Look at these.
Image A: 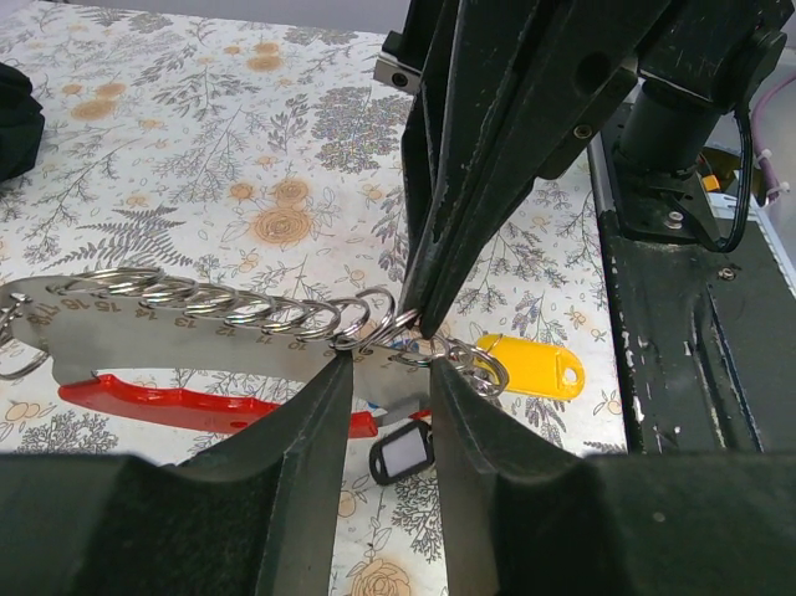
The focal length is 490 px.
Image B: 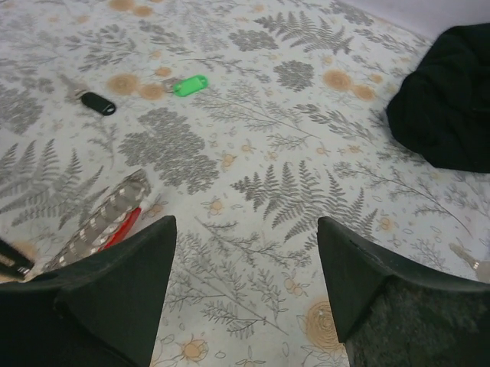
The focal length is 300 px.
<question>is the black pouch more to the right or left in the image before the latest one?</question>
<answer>left</answer>
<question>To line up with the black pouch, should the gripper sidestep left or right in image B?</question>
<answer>right</answer>
